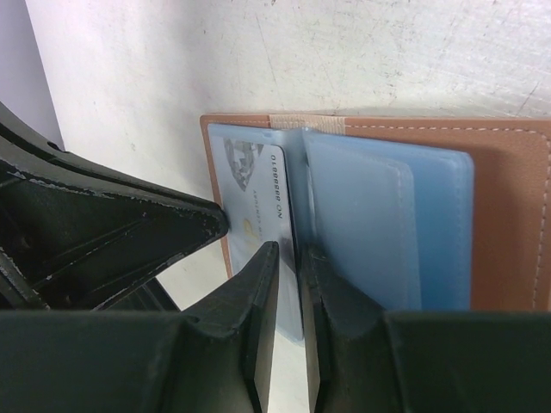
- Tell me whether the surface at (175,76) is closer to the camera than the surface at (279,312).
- No
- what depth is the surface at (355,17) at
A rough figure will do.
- About 11 centimetres
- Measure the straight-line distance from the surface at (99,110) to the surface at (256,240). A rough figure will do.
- About 26 centimetres
